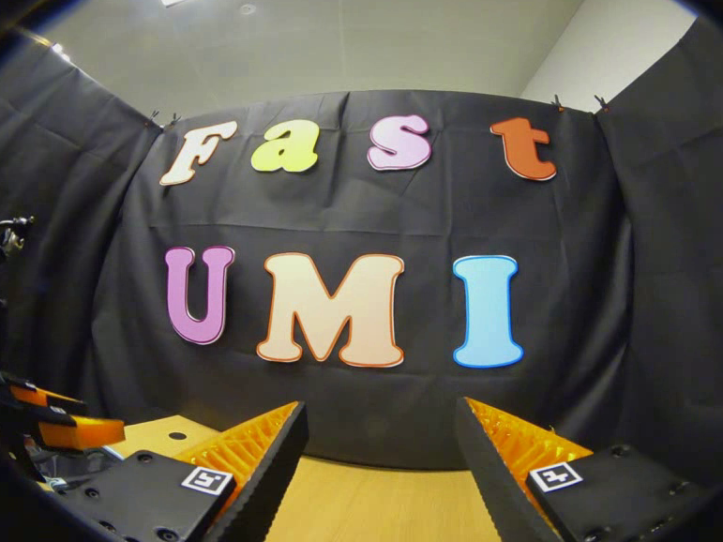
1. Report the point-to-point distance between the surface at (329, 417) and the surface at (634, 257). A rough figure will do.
40 inches
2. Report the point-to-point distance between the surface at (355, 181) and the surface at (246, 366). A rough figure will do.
25 inches
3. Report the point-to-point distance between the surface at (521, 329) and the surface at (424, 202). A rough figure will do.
18 inches
